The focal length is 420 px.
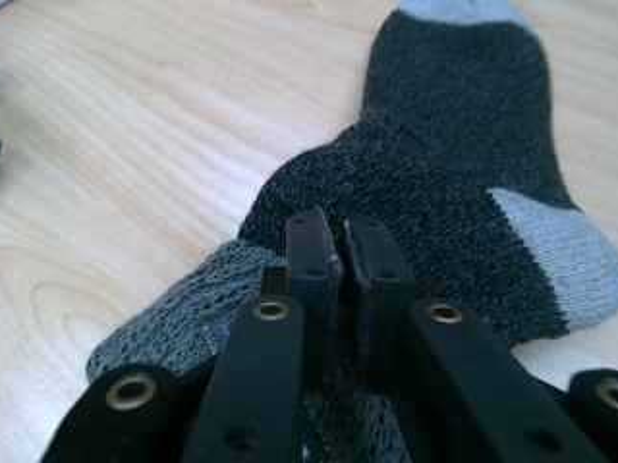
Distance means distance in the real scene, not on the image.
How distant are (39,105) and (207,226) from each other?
0.422 feet

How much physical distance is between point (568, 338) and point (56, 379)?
7.64 inches

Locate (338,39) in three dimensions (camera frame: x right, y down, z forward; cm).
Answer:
(1.8, -11.4, 24.8)

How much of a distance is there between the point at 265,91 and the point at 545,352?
7.06 inches

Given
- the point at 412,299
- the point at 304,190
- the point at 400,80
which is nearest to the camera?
the point at 412,299

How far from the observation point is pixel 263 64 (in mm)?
238

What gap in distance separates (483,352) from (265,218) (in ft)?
0.276

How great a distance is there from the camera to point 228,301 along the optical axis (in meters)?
0.109

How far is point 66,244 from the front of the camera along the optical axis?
182 mm

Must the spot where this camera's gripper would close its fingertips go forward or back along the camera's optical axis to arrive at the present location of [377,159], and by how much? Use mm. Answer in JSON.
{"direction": "forward", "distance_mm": 27}

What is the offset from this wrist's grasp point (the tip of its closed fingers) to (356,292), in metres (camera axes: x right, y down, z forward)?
(0.003, 0.006, -0.028)

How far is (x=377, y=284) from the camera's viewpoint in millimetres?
78

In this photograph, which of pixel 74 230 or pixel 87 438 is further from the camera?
pixel 74 230

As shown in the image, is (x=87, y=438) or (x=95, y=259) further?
(x=95, y=259)

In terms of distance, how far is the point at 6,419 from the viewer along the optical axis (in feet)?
0.483

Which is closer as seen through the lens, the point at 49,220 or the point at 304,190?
the point at 304,190

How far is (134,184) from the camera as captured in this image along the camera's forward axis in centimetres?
19.8

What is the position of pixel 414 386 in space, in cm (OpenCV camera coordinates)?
(1.7, 2.6, 7.0)

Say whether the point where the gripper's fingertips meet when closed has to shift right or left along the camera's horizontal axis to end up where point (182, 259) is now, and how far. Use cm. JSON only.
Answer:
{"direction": "left", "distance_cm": 6.0}

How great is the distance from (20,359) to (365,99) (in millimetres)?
184

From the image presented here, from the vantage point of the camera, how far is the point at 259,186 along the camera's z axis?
0.196 m

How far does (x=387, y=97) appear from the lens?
0.638 feet

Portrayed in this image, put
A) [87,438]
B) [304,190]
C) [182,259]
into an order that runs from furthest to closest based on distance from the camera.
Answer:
[182,259], [304,190], [87,438]

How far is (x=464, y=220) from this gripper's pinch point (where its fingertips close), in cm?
4.5

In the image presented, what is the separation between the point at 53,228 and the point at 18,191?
3.1 centimetres

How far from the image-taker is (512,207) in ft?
0.447

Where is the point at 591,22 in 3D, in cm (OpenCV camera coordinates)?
(16.9, -12.5, 25.3)
